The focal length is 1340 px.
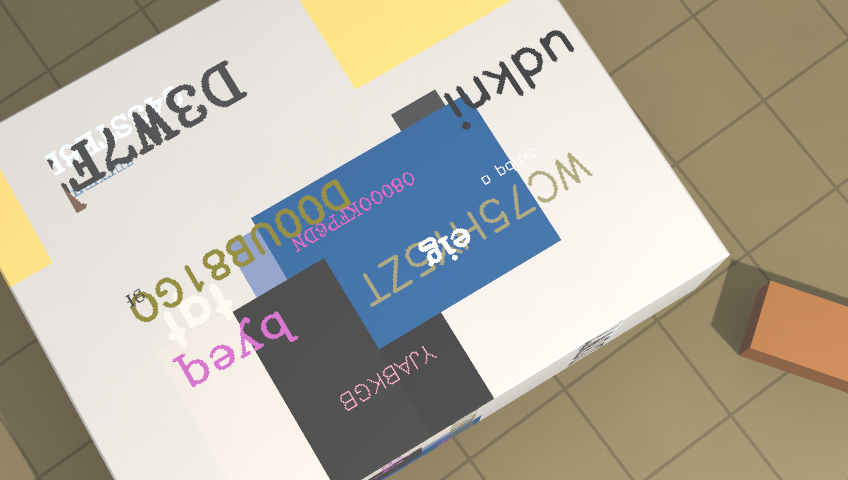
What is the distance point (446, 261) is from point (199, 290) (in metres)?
0.08

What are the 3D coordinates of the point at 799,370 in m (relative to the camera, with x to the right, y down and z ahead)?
(0.133, 0.046, 0.475)

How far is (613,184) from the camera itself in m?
0.44

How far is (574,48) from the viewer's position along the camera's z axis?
449 mm

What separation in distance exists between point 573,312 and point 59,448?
19.2 cm

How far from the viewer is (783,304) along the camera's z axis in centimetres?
47.1

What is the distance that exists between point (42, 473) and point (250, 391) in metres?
0.10

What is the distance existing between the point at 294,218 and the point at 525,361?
0.09 metres

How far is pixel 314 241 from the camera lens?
0.43 m

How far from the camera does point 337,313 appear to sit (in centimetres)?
42.8

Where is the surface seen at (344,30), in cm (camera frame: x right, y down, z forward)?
(-2.7, -7.0, 45.0)

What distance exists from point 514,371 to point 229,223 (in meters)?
0.10

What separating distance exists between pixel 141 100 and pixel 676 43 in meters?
0.20

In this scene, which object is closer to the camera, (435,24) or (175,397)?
(175,397)

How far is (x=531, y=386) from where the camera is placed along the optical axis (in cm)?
46.8

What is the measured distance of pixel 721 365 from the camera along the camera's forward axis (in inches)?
19.08

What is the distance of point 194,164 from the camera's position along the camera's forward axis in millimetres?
440

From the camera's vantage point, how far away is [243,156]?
1.445 ft

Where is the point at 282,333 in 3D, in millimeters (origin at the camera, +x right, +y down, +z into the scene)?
(-45, 30, 427)
